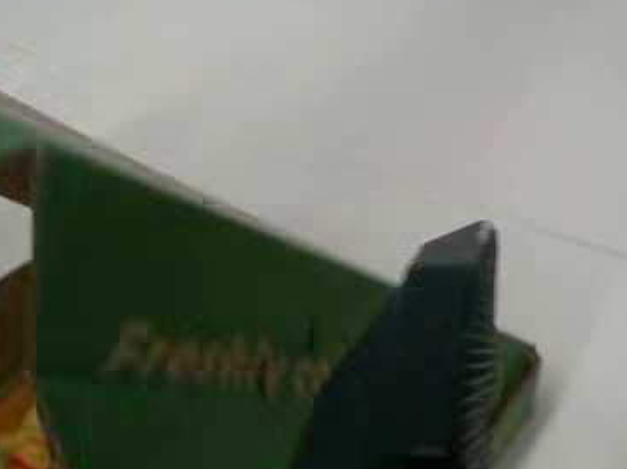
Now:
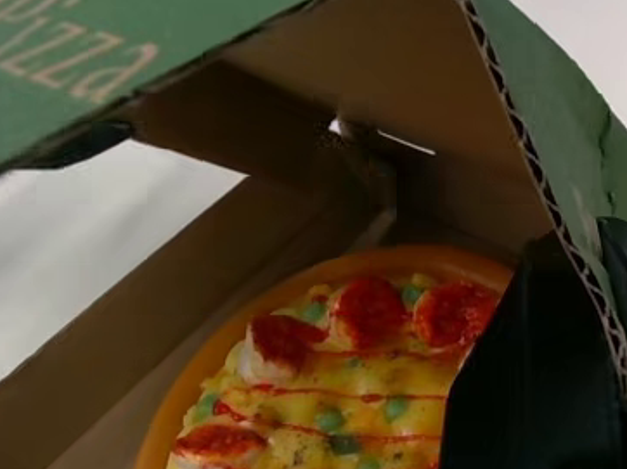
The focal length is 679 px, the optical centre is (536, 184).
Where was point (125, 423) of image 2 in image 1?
out of view
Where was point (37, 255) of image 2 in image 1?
out of view
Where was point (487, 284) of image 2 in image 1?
hidden
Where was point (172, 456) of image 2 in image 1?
out of view
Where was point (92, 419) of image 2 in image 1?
out of view
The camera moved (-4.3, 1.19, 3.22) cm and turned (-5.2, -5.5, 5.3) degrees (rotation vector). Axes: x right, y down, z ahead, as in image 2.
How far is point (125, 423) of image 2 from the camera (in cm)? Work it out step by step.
In image 1: out of view, so can't triangulate
Estimated depth ≈ 27.7 cm
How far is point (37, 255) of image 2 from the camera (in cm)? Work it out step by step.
In image 1: out of view, so can't triangulate
Estimated depth ≈ 35.7 cm
